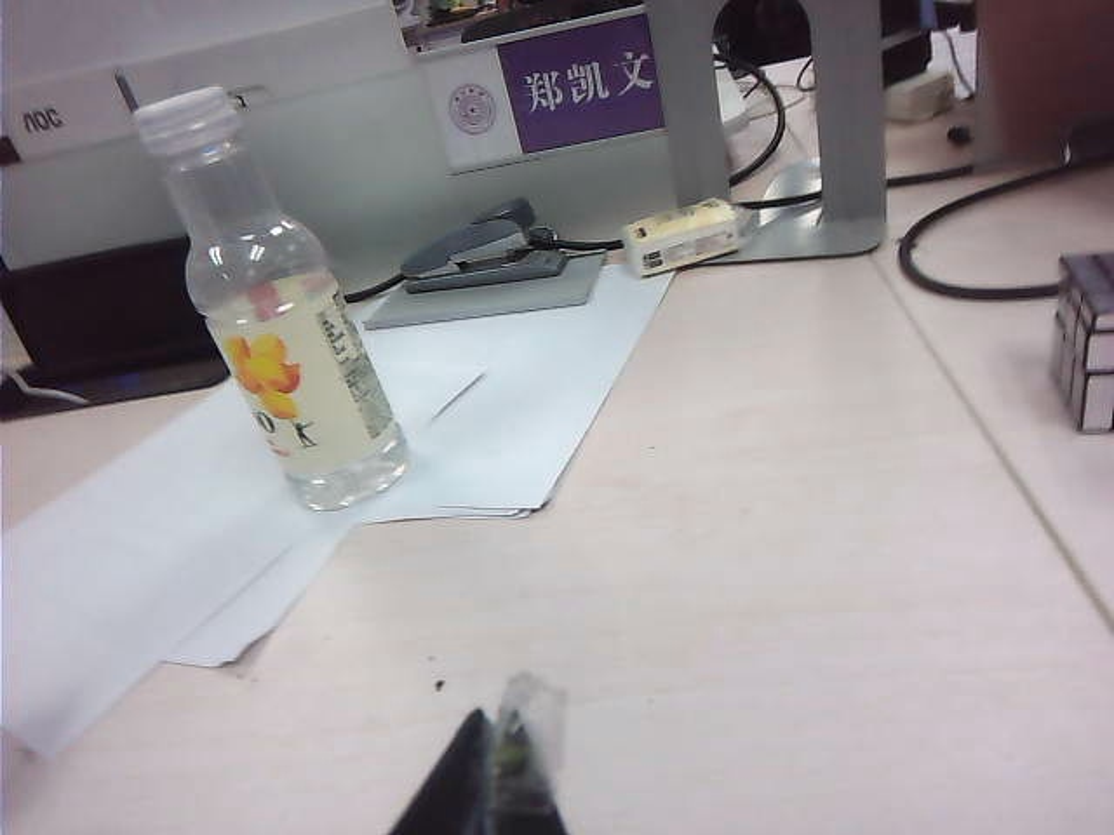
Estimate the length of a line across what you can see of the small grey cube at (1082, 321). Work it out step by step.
Real size ≈ 7.7 cm
Opposite edges: (1082, 253), (1082, 432)
Size in the image = 432 − 253 = 179 px
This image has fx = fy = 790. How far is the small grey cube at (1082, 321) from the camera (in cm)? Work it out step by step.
Distance = focal length × real size / size in the image = 790 × 7.7 / 179 = 34.0 cm
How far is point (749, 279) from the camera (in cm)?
54.0
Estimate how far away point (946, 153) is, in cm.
66.1
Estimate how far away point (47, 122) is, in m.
0.884
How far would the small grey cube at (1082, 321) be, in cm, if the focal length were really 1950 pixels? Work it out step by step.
Distance = focal length × real size / size in the image = 1950 × 7.7 / 179 = 83.9 cm
